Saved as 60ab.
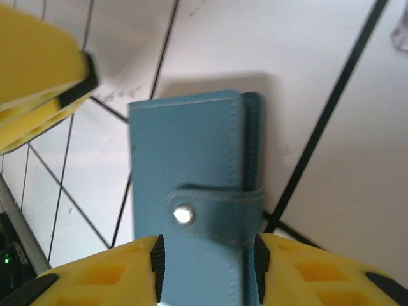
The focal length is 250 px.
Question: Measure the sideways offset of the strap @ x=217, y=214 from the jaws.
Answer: 4 millimeters right

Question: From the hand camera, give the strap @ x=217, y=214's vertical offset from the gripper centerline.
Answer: 2 millimeters up

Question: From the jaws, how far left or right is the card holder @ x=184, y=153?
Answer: 11 millimeters left

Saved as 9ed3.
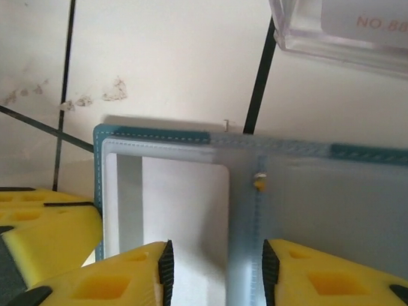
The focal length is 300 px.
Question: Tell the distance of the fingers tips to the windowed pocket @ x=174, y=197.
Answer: 31 millimeters

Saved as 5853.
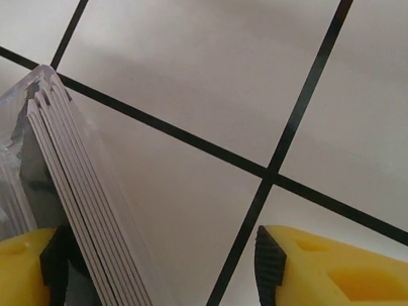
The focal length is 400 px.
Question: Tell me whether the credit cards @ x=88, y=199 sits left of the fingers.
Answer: yes

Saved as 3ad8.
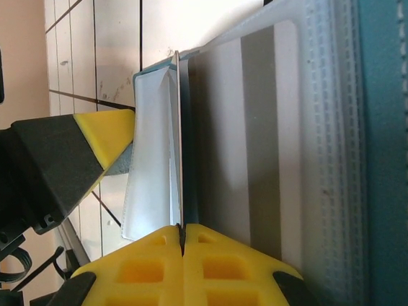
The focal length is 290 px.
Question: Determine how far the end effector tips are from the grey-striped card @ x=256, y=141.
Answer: 41 millimeters

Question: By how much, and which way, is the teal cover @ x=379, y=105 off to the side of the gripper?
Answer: 38 millimeters right

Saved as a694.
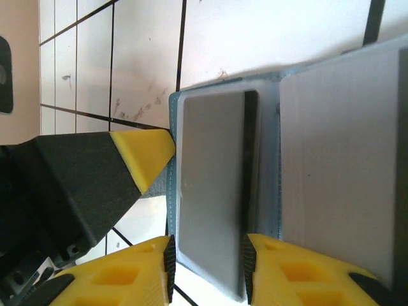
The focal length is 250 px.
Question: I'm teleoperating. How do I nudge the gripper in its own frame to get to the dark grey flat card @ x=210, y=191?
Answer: 1 millimeter right; 6 millimeters up; 28 millimeters forward

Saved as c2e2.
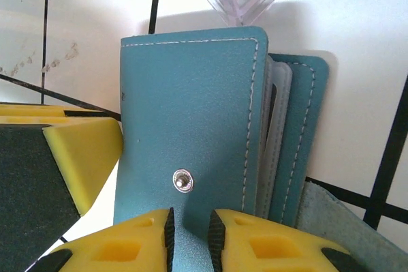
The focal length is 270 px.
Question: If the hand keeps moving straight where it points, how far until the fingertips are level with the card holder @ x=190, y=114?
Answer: 17 millimeters

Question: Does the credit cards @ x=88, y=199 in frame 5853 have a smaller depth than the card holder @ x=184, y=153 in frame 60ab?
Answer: yes

